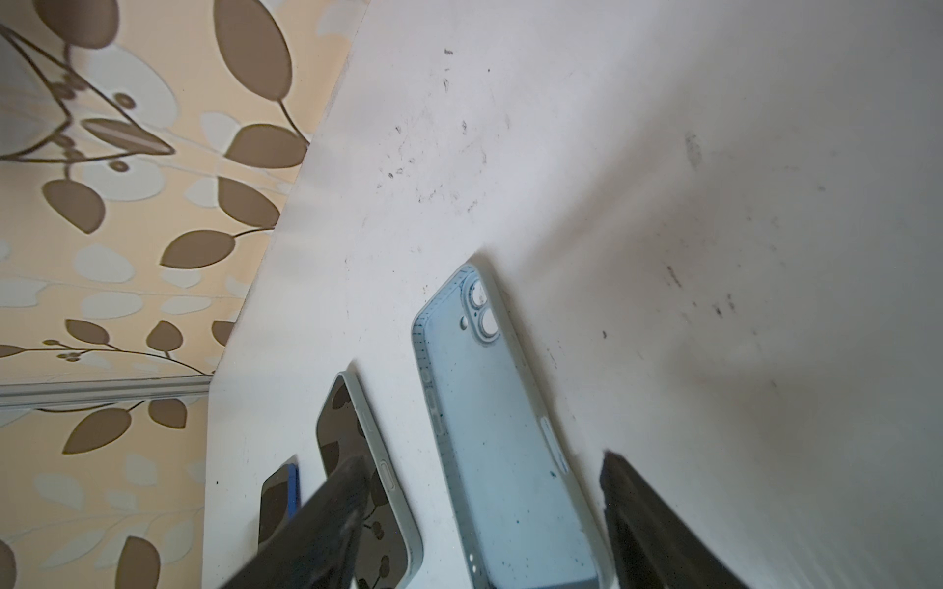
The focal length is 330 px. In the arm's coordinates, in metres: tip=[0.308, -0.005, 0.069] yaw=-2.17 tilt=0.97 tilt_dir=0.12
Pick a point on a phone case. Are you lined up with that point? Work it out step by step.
Phone case: at (528, 532)
Spot straight below the gripper: (584, 441)
Gap right in the picture ≈ -0.029 m
Gap up in the picture ≈ -0.041 m
Picture right, in the arm's axes = (cos(yaw), sin(yaw)) = (cos(-2.17), sin(-2.17)) = (-0.564, -0.826)
Picture up, in the arm's axes = (-sin(yaw), cos(yaw)) = (0.826, -0.564)
Move = gap right · picture right + gap up · picture up = -0.029 · (-0.564, -0.826) + (-0.041) · (0.826, -0.564) = (-0.018, 0.047) m
Goal = tip + move = (0.308, -0.005) + (-0.018, 0.047) = (0.290, 0.042) m
Length of the move = √((-0.018)² + 0.047²) = 0.050 m
Lined up (within 0.02 m)? 0.050 ≥ 0.02, so no
